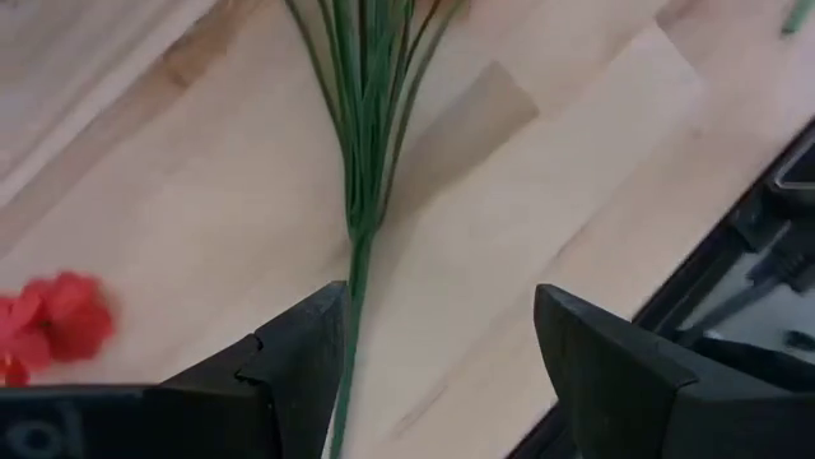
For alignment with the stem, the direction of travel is left.
